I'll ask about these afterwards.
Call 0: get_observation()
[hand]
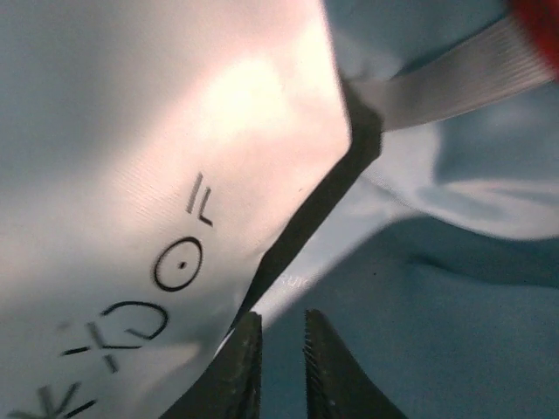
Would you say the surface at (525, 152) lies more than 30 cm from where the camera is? no
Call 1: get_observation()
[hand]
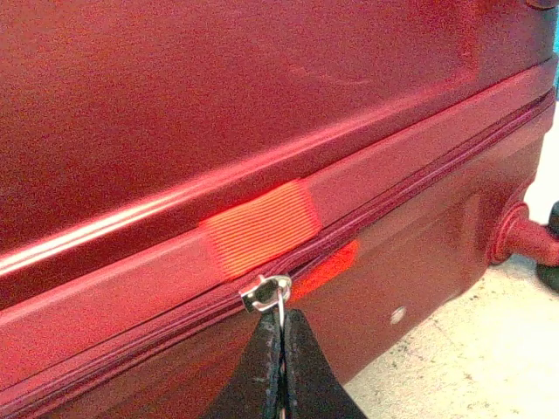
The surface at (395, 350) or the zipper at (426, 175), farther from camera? surface at (395, 350)
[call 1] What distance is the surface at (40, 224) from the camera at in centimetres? 8.5
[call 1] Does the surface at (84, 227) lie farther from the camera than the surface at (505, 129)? no
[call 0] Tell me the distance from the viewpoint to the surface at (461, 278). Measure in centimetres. 17.6
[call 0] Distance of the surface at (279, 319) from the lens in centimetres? 18.5
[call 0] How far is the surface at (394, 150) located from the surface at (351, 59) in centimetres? 4.4
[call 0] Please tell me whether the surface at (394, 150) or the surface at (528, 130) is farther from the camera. surface at (394, 150)
